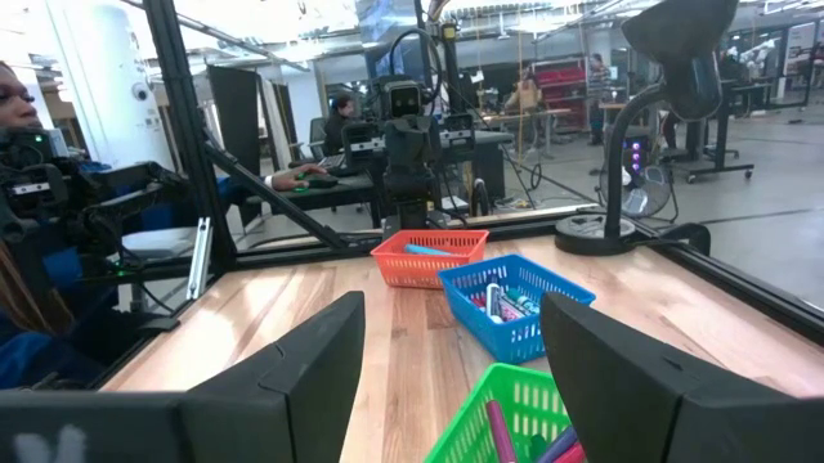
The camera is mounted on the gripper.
the blue basket at 510,340 sideways distance from gripper: right 3in
pre-approach end effector alignment for the green basket at 522,387: right 3in; down 6in
wrist frame vert delta from the gripper's centerline to the blue basket at 510,340: down 7in
TCP to the green basket at 522,387 along tool axis: 6in
the blue basket at 510,340 ahead of fingertips along the gripper's axis: 9in
